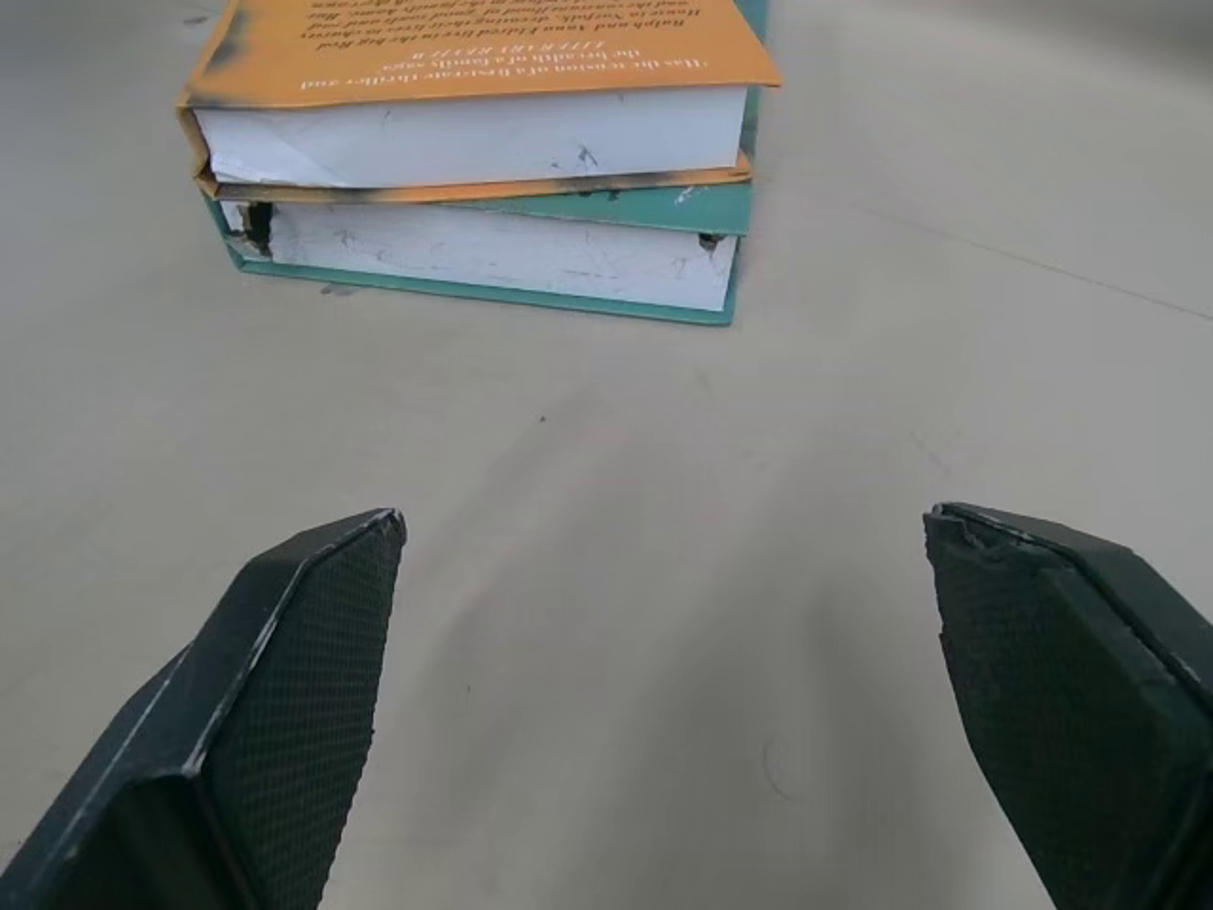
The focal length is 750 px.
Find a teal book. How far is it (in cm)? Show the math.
Location: (651, 254)
Edges: (241, 269), (738, 253)
Apparent size = √((738 - 241)² + (269 - 253)²) = 497 px
Physical size ≈ 15.4 cm
Depth = focal length · physical size / apparent size = 750 · 15.4 / 497 = 23.2 cm
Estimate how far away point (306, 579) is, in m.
0.072
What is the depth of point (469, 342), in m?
0.214
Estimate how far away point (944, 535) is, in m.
0.094
